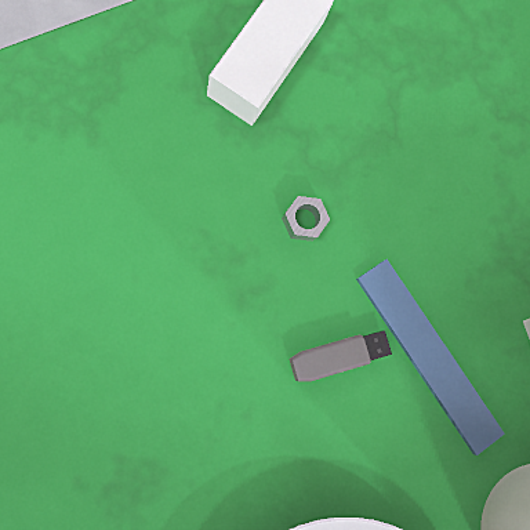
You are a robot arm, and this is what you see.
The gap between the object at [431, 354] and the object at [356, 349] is 0.5cm.
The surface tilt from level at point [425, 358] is 0°.
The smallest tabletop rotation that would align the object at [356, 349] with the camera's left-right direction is 16°.
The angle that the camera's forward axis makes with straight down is 12°.
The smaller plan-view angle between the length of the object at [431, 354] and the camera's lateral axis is 56°.
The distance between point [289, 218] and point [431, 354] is 9.6cm.
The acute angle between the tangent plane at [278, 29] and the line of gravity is 90°.
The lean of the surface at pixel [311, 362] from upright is 88°.
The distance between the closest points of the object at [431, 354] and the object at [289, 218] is 2.9cm.
